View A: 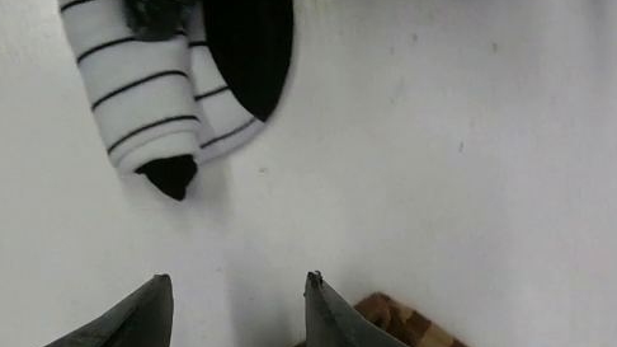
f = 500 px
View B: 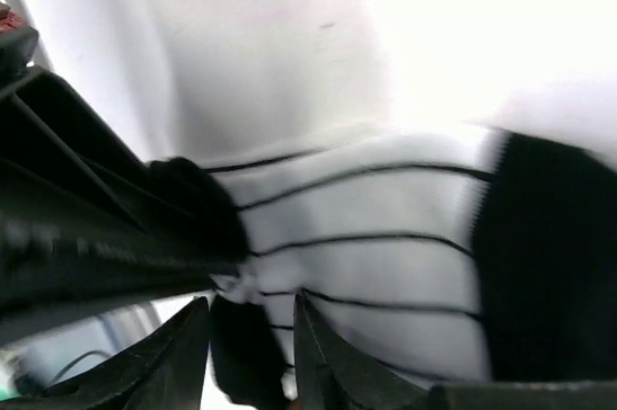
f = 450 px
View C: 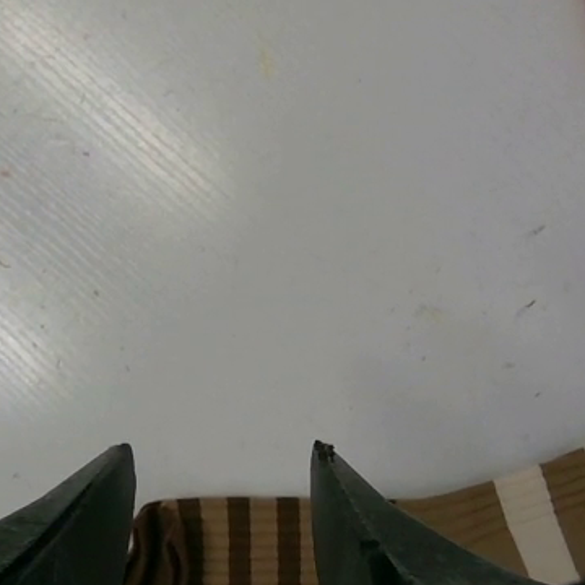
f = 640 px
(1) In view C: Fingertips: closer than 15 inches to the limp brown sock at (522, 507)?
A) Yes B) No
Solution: A)
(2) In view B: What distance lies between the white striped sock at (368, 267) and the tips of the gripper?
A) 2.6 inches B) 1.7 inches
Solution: B)
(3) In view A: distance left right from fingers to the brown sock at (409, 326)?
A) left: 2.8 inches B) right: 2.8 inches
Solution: B)
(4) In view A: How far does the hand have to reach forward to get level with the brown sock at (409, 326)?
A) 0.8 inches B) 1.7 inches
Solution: A)
